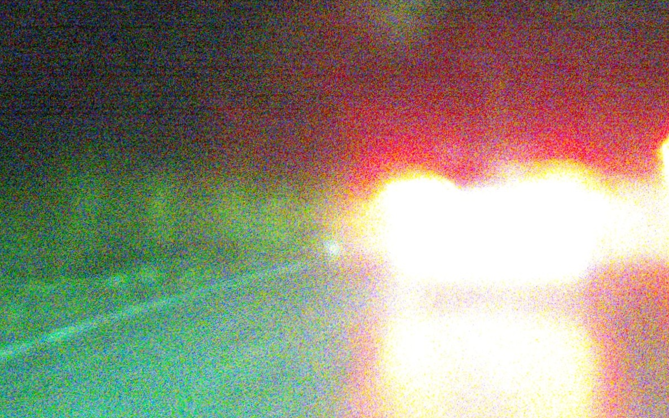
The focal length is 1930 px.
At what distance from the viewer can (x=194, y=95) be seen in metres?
34.6

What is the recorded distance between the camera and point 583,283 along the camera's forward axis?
16287 millimetres

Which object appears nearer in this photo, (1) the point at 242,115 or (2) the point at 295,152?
(1) the point at 242,115

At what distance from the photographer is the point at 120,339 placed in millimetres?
14087

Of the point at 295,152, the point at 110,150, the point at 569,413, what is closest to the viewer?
the point at 569,413

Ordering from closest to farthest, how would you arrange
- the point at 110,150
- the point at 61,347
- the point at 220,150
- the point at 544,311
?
the point at 61,347, the point at 544,311, the point at 110,150, the point at 220,150

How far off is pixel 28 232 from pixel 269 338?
533 inches

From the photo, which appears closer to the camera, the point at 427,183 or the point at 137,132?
the point at 427,183

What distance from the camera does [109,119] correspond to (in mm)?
31792

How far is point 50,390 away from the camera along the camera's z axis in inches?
453

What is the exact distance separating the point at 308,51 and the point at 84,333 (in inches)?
843

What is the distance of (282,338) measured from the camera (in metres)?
14.1

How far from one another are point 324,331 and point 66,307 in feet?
10.2

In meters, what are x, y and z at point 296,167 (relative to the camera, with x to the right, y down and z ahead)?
(-0.78, -0.85, 39.91)

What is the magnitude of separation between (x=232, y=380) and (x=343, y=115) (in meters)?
29.9

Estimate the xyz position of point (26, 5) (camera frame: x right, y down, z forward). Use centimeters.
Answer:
(-435, -285, 2743)

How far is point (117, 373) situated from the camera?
12.3 m

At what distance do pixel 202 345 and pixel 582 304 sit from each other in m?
4.06

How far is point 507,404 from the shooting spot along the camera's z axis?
36.0 feet

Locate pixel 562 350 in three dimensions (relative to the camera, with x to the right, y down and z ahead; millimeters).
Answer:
(1657, 1023, 14050)

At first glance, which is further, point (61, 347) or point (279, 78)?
point (279, 78)

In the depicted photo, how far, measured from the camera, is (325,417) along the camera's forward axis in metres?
10.6

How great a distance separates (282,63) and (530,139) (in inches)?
770
